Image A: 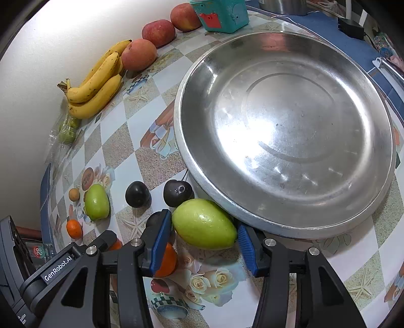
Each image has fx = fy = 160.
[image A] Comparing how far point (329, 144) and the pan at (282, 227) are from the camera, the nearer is the pan at (282, 227).
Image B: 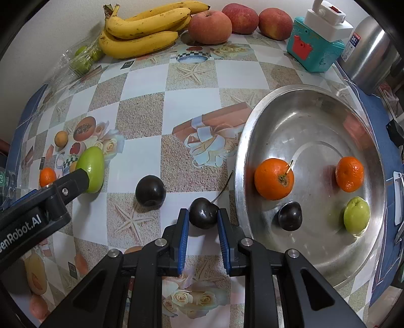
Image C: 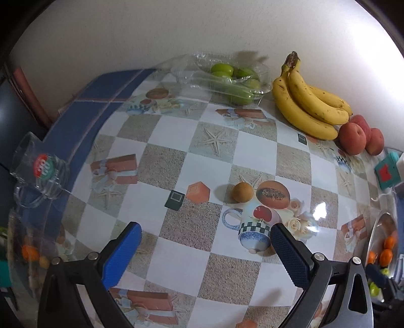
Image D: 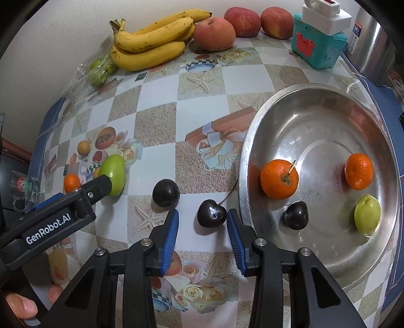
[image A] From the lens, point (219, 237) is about 97 mm away.
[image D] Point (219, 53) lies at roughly 218 mm from the camera.
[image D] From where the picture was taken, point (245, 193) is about 117 mm away.
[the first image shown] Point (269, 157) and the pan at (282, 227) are 66 mm apart.
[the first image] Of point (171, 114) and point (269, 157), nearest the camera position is point (269, 157).
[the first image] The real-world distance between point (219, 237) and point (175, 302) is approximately 111 mm.
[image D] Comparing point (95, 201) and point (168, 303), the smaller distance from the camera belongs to point (95, 201).
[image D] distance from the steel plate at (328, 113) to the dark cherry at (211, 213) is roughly 189 mm
